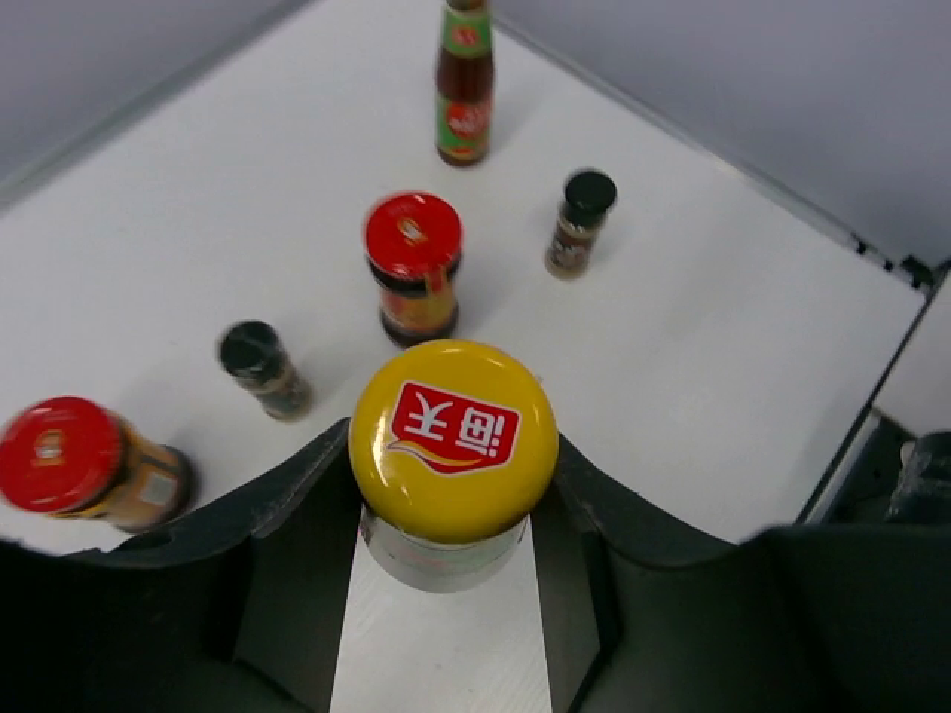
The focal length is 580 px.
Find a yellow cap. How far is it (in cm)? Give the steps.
Position in the image: (453, 434)
Endpoints: (349, 441), (557, 441)
Size in pixels = 557 − 349 = 208 px
Physical size ≈ 3.8 cm
Distance = focal length × physical size ÷ size in pixels = 580 × 3.8 ÷ 208 = 10.6 cm
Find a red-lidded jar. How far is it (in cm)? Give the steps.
Position in the image: (413, 229)
Endpoints: (370, 268), (458, 268)
Size in pixels = 458 − 370 = 88 px
Physical size ≈ 5.8 cm
Distance = focal length × physical size ÷ size in pixels = 580 × 5.8 ÷ 88 = 38.2 cm
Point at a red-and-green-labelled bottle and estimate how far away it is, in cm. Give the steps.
Position in the image: (467, 66)
Endpoints: (436, 81), (491, 84)
Size in pixels = √((491 − 436)² + (84 − 81)²) = 55 px
Physical size ≈ 4.6 cm
Distance = focal length × physical size ÷ size in pixels = 580 × 4.6 ÷ 55 = 48.5 cm
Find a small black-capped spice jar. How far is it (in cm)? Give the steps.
Position in the image: (589, 189)
Endpoints: (560, 216), (598, 232)
Size in pixels = √((598 − 560)² + (232 − 216)²) = 41 px
Physical size ≈ 3.3 cm
Distance = focal length × physical size ÷ size in pixels = 580 × 3.3 ÷ 41 = 46.7 cm
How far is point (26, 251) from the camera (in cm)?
51.1
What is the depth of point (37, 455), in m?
0.312
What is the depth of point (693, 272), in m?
0.532
